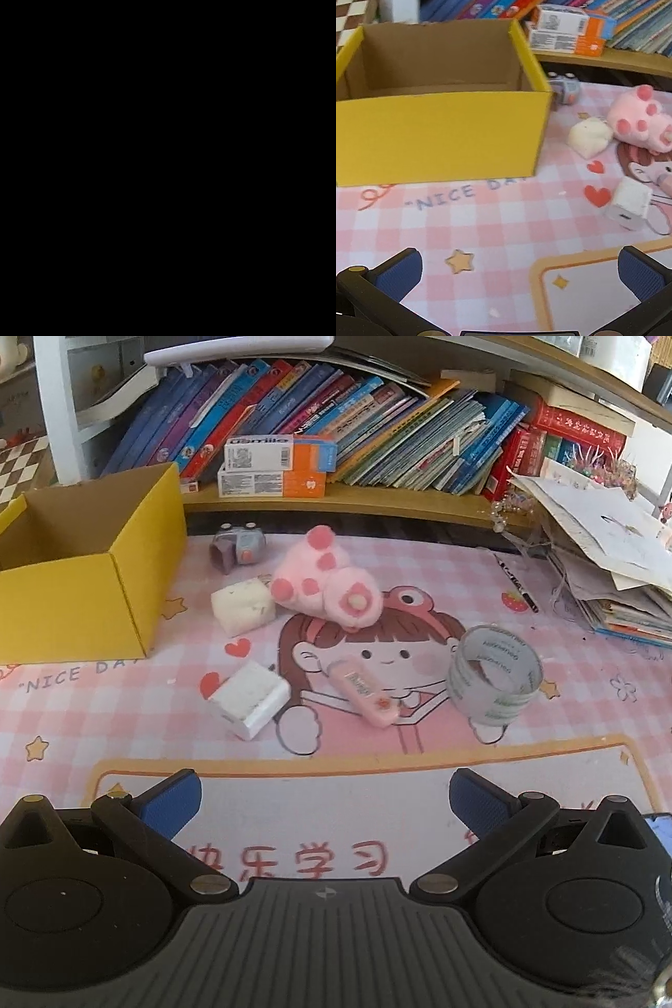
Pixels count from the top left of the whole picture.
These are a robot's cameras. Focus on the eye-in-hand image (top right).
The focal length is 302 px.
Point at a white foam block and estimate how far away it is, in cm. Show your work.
Location: (590, 138)
Edges: (576, 123), (603, 150)
Size in pixels = sqrt((603 - 576)^2 + (150 - 123)^2) = 38 px
True size: about 5.1 cm
Depth = focal length * true size / size in pixels = 302 * 5.1 / 38 = 40.5 cm
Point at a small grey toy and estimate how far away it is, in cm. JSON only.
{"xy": [565, 88], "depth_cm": 44.7}
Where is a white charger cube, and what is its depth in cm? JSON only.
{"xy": [630, 203], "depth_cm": 31.7}
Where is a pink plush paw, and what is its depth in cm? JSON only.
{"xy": [642, 122], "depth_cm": 38.1}
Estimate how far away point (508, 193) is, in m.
0.340
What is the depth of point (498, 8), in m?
0.492
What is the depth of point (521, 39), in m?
0.364
